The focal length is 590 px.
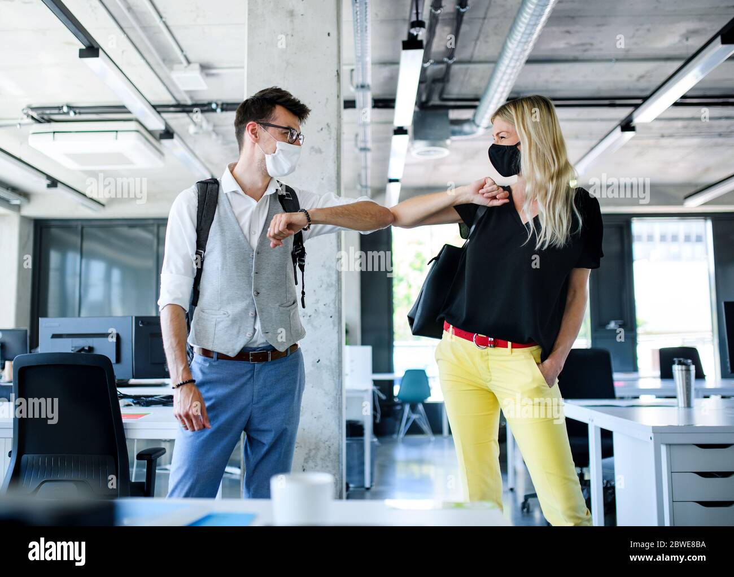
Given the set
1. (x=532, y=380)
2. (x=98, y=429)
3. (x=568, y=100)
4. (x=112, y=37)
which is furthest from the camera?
(x=568, y=100)

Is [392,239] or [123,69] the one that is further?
[392,239]

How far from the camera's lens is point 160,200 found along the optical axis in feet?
29.6

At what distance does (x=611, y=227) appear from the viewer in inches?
356

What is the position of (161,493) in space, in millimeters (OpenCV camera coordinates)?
(-1290, 1286, 3672)

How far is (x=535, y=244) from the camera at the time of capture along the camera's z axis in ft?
5.29

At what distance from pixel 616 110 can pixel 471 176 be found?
8.62ft

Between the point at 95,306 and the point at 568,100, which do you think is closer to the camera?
the point at 568,100

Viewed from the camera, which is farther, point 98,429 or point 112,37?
point 112,37

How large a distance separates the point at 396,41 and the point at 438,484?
3.68 meters

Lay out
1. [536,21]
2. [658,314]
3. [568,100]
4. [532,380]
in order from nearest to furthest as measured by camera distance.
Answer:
[532,380] < [536,21] < [568,100] < [658,314]

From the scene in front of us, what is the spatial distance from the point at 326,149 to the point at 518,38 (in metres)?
1.79

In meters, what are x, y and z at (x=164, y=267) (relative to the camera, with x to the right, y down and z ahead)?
(-0.57, -0.06, 1.65)

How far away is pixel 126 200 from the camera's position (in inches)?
359

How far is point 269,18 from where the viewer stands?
2809 millimetres

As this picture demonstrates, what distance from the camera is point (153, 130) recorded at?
20.9 ft

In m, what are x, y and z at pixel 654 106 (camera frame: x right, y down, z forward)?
(2.29, -1.45, 4.68)

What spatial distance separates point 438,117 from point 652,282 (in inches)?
205

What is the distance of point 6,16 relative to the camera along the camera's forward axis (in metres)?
4.19

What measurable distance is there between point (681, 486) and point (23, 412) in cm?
233

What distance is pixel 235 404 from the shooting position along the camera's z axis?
165 centimetres

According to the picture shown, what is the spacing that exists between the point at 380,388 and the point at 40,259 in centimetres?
565

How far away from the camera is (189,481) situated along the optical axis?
1.61 metres
